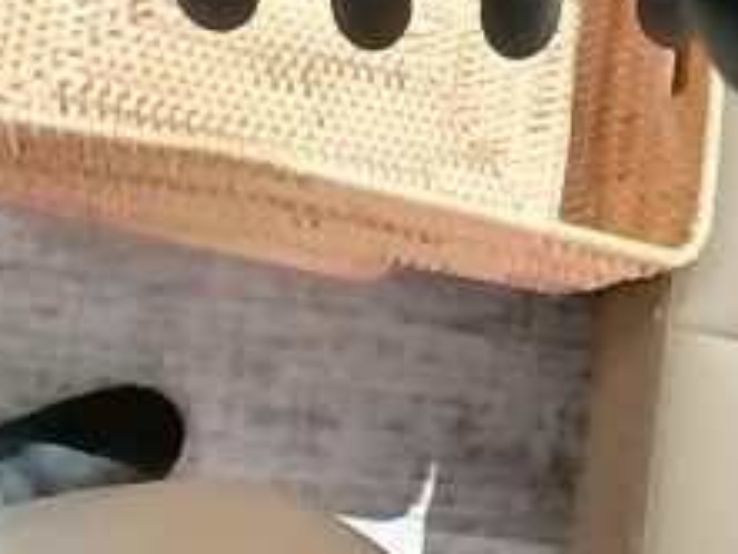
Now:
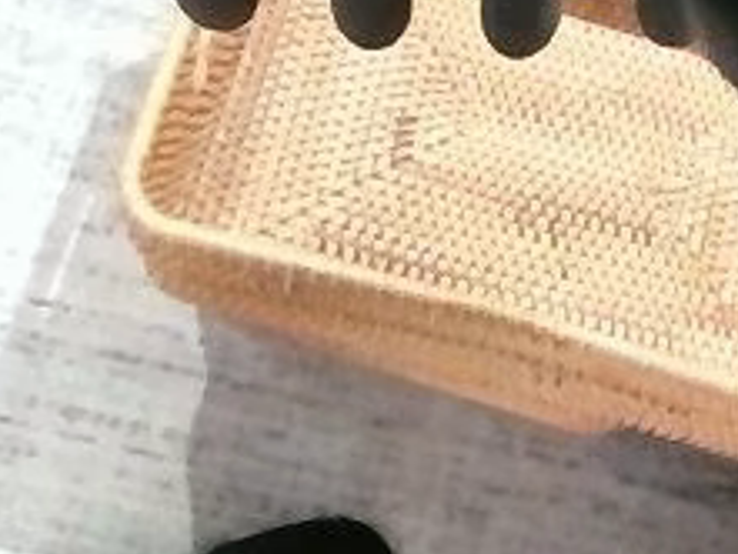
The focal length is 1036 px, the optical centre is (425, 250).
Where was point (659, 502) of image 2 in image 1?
[439, 336]
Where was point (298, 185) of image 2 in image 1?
[30, 46]
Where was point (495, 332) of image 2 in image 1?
[239, 177]
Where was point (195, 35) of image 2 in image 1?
out of view
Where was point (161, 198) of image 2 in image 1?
out of view
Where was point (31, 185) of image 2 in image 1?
out of view
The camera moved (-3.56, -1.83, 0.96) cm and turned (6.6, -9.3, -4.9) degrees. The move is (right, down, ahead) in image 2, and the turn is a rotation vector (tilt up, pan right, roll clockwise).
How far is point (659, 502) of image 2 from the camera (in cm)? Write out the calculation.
In image 1: (439, 336)
Lens distortion: small
Corrected for the turn = (439, 336) rotated by (-6.6, 9.3, 4.9) degrees = (598, 468)
Disparity in x = 598 - 659 = -61 px
Pixels from centre = 598 - 425 = 173 px
Depth = (focal length × move right - pixels from centre × move ahead) / disparity = (1036 × (-3.56) - 173 × 0.96) / (-61) = (-3688.16 - 166.08) / (-61) = -3854.24 / (-61) = 63.2 cm
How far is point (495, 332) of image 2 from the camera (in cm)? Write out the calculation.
In image 1: (239, 177)
Lens distortion: small
Corrected for the turn = (239, 177) rotated by (-6.6, 9.3, 4.9) degrees = (411, 289)
Disparity in x = 411 - 495 = -84 px
Pixels from centre = 411 - 425 = -14 px
Depth = (focal length × move right - pixels from centre × move ahead) / disparity = (1036 × (-3.56) - (-14) × 0.96) / (-84) = (-3688.16 - (-13.44)) / (-84) = -3674.72 / (-84) = 43.7 cm
